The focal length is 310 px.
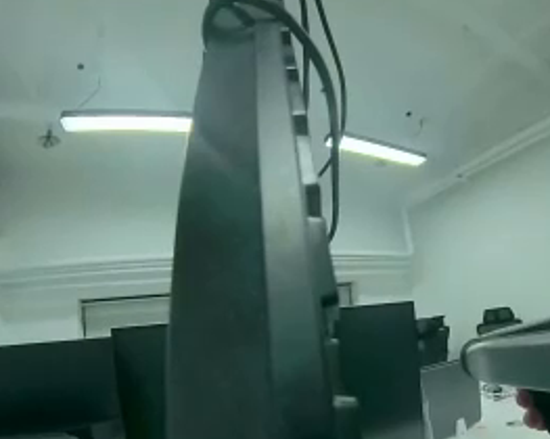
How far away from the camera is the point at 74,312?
10.376 feet

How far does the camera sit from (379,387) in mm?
565

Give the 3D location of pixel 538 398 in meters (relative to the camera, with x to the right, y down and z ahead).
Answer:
(0.176, 0.108, 0.143)

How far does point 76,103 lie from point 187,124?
1.221 m

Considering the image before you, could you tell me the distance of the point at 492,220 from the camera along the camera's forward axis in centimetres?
327.7

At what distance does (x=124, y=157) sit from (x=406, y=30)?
3046 mm

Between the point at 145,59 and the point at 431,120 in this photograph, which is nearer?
the point at 145,59

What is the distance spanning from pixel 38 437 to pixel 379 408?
760 mm

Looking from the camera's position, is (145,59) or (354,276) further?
(354,276)

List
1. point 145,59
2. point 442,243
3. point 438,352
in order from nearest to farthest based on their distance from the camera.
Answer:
point 145,59
point 438,352
point 442,243

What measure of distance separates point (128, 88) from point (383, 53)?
88.68 inches

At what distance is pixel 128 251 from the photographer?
3382mm

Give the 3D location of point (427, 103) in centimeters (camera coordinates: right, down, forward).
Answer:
(159.2, -133.2, 328.2)

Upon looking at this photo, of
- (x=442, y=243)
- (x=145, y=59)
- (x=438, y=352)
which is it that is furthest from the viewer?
(x=442, y=243)

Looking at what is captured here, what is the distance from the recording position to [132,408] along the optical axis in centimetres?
46.6

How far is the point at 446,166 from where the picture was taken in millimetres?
4091

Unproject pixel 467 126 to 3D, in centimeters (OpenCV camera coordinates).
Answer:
(226.7, -125.2, 355.5)

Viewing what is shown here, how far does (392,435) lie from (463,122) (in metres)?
3.932

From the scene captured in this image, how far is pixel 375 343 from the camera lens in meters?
0.594

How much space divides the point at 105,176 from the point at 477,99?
416.4 centimetres

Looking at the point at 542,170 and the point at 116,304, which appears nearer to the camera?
the point at 542,170

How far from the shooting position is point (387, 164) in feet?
13.414

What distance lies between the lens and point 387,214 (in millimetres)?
4535
